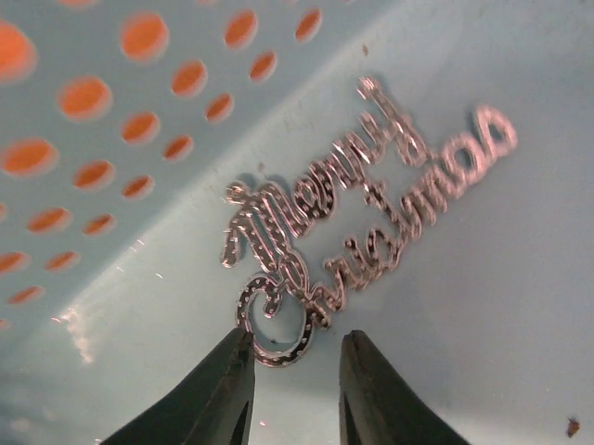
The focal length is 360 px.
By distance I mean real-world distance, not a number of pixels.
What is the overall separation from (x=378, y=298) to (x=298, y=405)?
40 mm

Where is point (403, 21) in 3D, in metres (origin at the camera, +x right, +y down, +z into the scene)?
(0.031, -0.057, 0.104)

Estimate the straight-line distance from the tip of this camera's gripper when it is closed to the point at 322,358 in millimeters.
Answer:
14

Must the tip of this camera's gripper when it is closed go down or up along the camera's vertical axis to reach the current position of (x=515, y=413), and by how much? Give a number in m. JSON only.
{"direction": "down", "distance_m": 0.020}

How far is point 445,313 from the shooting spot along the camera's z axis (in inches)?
3.96

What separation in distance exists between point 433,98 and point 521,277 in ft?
0.180

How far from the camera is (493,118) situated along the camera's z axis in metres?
0.099

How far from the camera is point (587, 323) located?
0.314ft

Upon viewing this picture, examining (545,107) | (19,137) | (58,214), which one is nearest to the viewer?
(19,137)

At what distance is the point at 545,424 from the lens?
9.7 cm

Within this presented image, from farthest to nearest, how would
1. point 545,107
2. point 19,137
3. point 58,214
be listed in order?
point 545,107
point 58,214
point 19,137

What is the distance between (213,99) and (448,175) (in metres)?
0.066

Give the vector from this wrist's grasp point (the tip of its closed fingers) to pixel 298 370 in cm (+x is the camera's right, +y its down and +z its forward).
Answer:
(-0.1, 1.1, 1.0)

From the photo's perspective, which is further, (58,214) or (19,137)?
(58,214)

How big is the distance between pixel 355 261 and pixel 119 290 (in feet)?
0.244

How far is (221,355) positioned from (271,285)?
0.112ft

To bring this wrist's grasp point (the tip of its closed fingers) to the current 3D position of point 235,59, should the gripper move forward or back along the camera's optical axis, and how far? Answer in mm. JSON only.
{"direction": "back", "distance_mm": 18}

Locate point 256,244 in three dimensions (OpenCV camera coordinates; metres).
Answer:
(-0.012, 0.007, 0.108)

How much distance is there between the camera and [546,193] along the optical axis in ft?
0.320

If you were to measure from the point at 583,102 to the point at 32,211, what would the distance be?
0.135m

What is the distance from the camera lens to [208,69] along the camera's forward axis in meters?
0.074

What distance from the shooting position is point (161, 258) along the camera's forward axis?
0.368 ft

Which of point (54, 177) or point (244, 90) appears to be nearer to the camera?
point (54, 177)

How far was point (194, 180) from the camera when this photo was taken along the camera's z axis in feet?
0.352

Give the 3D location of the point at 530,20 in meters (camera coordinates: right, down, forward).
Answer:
(0.064, -0.055, 0.099)

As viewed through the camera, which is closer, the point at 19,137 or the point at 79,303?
the point at 19,137

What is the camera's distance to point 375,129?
10.3 cm
